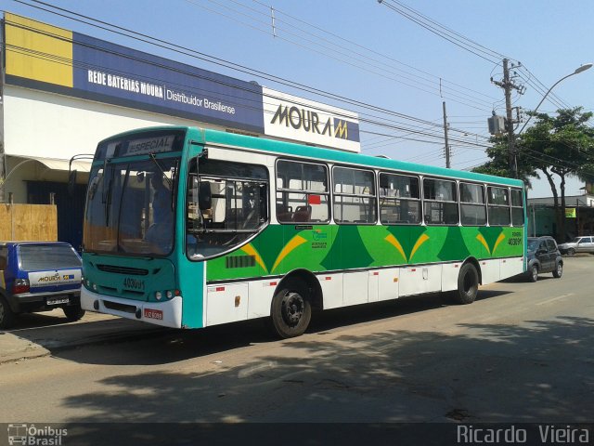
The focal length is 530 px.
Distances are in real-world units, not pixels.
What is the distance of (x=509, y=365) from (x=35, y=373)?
20.7 ft

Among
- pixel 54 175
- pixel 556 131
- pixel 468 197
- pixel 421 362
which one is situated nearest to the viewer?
pixel 421 362

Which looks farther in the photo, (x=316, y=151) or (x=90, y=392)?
(x=316, y=151)

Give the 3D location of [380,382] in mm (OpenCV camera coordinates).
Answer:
(1009, 1912, 6336)

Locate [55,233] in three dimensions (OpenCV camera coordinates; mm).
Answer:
(-7122, 314, 15539)

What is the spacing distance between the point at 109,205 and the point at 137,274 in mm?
1226

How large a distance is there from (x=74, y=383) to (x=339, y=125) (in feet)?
72.8

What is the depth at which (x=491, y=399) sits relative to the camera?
5.73 metres

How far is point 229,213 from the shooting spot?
7840mm

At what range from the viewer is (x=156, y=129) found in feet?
25.3

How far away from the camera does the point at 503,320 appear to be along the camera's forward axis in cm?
1086

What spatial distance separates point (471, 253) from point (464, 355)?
6.16m

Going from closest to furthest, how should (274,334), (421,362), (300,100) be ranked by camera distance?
(421,362) → (274,334) → (300,100)

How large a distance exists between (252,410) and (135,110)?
15.4m

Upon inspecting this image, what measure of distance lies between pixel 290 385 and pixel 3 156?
41.6ft

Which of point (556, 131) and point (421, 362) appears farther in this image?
point (556, 131)

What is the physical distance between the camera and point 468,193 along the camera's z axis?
13.5 meters

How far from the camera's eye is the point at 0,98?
591 inches

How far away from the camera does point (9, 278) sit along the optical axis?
9641mm

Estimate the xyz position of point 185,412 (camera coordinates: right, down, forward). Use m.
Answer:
(-1.12, 1.89, 5.28)

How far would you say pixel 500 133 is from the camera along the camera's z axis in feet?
95.2

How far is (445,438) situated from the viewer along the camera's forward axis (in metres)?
4.67

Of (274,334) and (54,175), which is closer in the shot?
(274,334)
